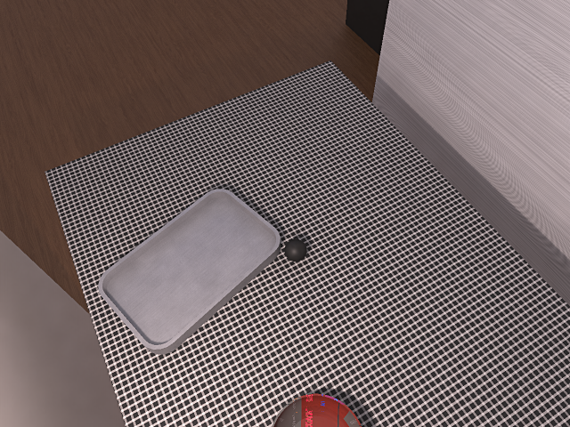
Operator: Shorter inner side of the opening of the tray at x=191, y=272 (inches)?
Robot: 6.7in
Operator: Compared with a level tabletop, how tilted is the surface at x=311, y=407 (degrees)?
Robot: 49 degrees
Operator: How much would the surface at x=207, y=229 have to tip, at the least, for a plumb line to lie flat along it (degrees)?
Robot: 90 degrees
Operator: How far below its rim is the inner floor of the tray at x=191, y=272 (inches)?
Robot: 0.8in
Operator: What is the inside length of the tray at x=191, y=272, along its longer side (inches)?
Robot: 10.9in
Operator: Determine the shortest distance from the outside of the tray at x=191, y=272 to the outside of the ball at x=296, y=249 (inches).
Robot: 0.4in
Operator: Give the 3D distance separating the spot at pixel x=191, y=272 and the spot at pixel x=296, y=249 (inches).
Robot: 7.4in
